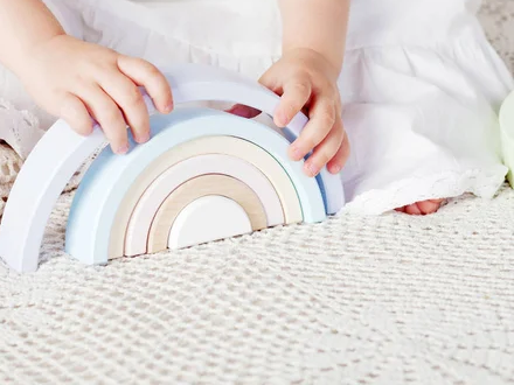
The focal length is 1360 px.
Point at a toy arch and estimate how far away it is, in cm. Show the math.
Position in the image: (80, 148)
Edge pixels: (5, 209), (276, 95)
Size in the image = √((276 - 5)² + (209 - 95)²) = 294 px
Physical size ≈ 16.1 cm
Distance from the camera = focal length × physical size / size in the image = 1360 × 16.1 / 294 = 74.5 cm
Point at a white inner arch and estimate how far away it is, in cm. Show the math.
Position in the image: (189, 173)
Edge pixels: (132, 211), (265, 175)
Size in the image = √((265 - 132)² + (211 - 175)²) = 138 px
Physical size ≈ 7.7 cm
Distance from the camera = focal length × physical size / size in the image = 1360 × 7.7 / 138 = 75.9 cm
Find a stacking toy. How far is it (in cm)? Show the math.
Position in the image: (168, 179)
Edge pixels: (5, 214), (337, 176)
Size in the image = √((337 - 5)² + (214 - 176)²) = 334 px
Physical size ≈ 18.6 cm
Distance from the camera = focal length × physical size / size in the image = 1360 × 18.6 / 334 = 75.7 cm
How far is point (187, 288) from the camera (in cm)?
72.4
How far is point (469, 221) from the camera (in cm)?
79.9
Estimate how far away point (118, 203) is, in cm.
74.5
